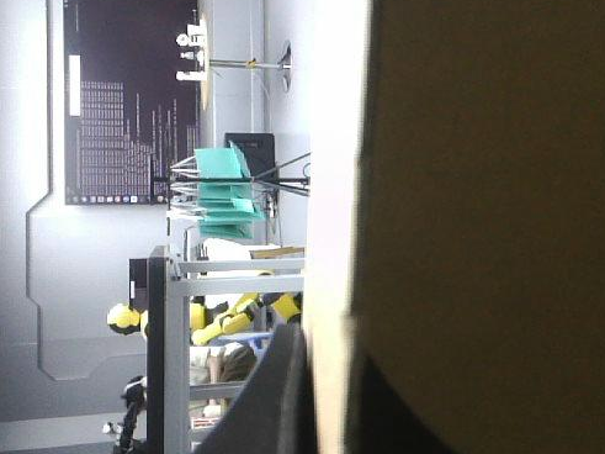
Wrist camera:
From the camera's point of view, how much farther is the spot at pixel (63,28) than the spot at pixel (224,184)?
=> About 107 cm
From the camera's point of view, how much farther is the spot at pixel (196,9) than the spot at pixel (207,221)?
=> About 150 cm
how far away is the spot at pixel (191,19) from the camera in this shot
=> About 607 cm
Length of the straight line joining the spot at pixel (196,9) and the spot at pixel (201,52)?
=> About 46 cm
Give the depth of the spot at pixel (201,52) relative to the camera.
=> About 604 cm
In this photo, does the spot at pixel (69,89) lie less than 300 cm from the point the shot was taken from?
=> No
